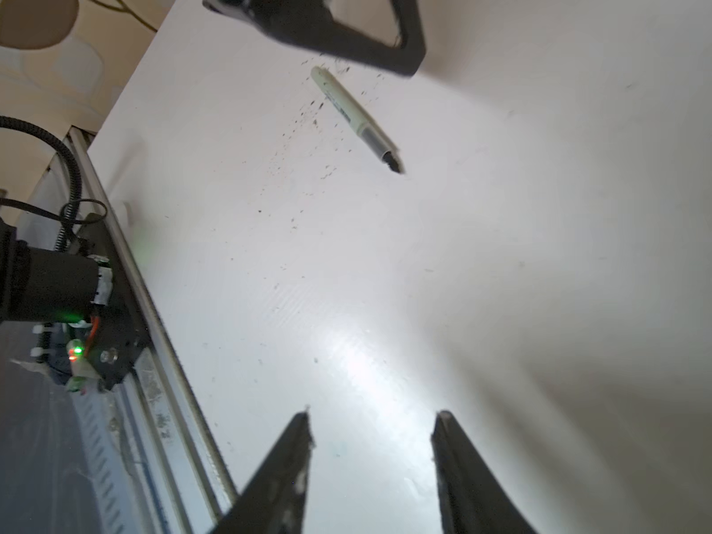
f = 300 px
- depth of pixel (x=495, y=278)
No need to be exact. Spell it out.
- fifteen centimetres
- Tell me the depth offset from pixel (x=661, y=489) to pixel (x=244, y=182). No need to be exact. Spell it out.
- fifteen centimetres
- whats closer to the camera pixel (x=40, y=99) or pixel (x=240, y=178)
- pixel (x=240, y=178)
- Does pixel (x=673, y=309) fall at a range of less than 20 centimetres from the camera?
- yep
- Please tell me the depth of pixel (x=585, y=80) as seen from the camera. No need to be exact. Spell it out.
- fifteen centimetres
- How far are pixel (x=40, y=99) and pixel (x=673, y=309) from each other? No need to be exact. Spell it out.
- seventy-four centimetres
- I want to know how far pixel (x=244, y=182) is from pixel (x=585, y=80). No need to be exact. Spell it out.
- twenty-five centimetres
